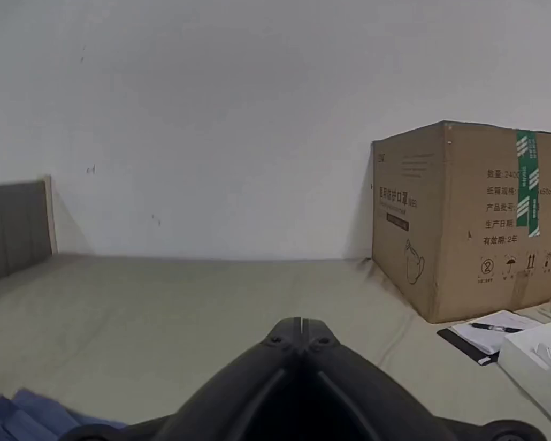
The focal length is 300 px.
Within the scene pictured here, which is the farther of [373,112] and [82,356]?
[373,112]

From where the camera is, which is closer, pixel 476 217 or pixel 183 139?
pixel 476 217

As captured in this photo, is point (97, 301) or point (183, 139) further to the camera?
point (183, 139)

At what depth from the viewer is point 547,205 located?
0.603 metres

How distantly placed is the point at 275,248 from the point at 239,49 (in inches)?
33.69

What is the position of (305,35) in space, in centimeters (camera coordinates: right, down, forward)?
(11.6, -78.0, 112.6)

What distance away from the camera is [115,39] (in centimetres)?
113.2

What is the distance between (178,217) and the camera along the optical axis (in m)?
1.263

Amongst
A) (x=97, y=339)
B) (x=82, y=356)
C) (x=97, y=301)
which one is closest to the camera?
(x=82, y=356)

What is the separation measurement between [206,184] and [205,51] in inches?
22.71

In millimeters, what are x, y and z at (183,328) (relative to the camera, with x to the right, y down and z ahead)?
(-220, 258, 682)

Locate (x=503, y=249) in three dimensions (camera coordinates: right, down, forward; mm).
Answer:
(573, 85, 627)

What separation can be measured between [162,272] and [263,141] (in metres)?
0.650

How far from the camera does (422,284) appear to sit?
736mm

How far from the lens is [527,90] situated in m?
1.127

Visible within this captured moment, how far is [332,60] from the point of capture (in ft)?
3.748

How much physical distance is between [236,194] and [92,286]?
2.167ft

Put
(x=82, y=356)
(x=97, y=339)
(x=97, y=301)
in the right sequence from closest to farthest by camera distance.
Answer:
1. (x=82, y=356)
2. (x=97, y=339)
3. (x=97, y=301)

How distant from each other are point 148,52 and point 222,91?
40.6cm

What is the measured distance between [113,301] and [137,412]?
48.5 cm

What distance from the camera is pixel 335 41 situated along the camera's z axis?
44.35 inches

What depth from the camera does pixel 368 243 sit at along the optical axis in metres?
1.269

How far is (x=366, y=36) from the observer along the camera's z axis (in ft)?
3.667
